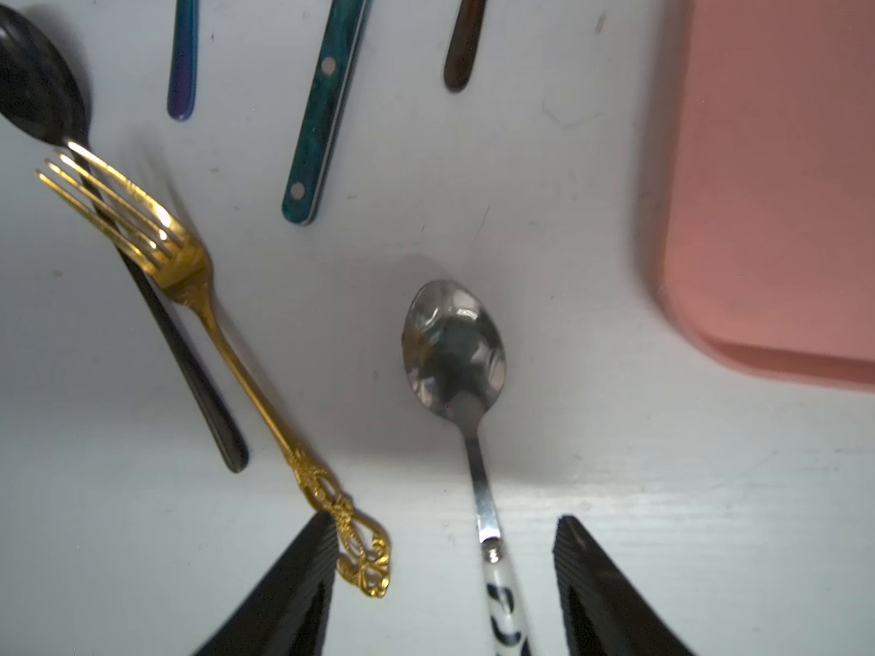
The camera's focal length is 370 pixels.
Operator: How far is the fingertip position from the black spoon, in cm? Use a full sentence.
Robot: Measured from the fingertips, the black spoon is 24.1 centimetres away.
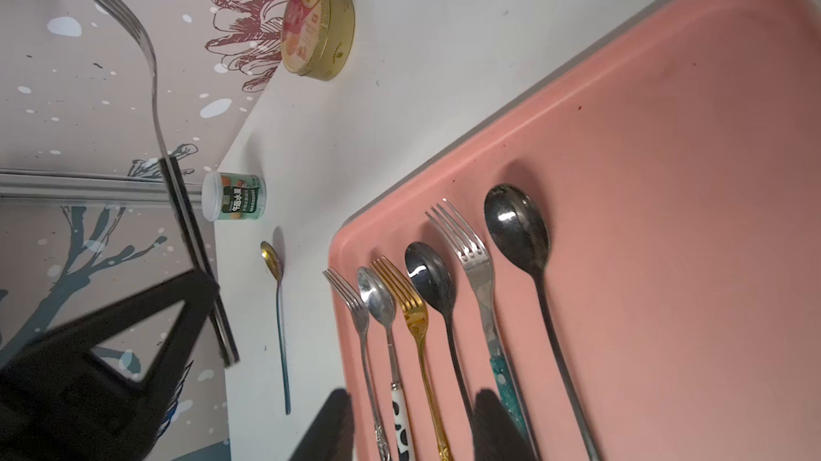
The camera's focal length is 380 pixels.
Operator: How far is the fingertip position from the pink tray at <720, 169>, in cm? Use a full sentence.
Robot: Measured from the fingertips, the pink tray is 17.2 centimetres away.
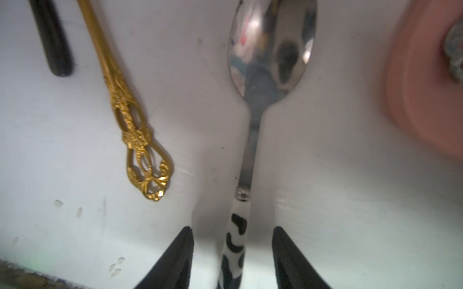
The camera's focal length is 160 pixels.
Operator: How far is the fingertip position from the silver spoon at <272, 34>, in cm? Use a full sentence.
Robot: Measured from the fingertips, the silver spoon at <272, 34> is 10.1 centimetres away.
